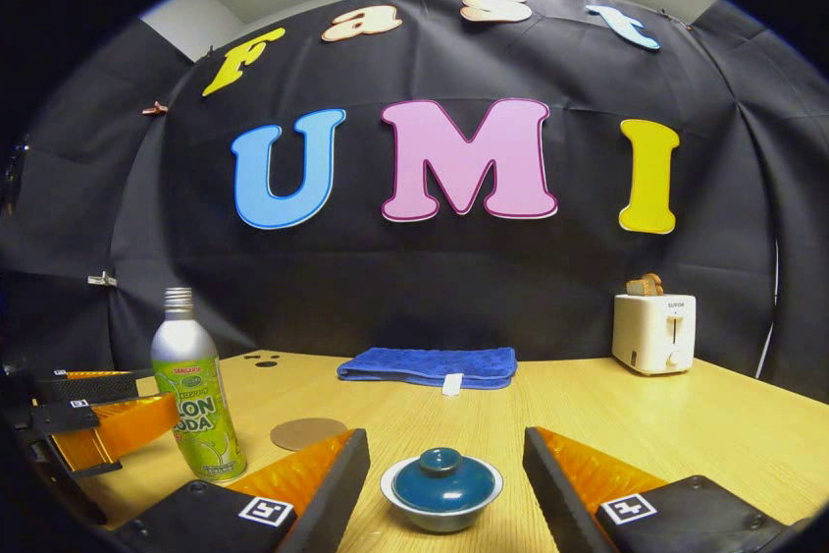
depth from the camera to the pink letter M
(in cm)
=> 60.7 centimetres
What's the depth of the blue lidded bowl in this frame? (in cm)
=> 16.1 centimetres
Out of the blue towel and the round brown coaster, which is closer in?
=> The round brown coaster
